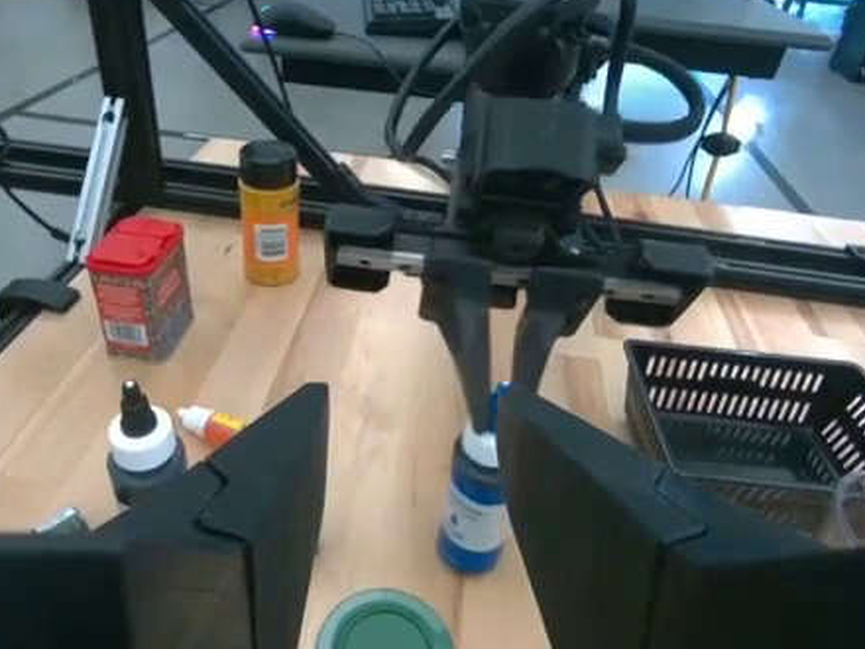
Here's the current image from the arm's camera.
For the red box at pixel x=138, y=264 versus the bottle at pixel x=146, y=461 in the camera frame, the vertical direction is up.
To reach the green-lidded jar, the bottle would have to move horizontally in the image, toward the right.
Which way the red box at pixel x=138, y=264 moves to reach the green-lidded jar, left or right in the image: right.
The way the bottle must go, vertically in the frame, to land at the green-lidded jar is down.
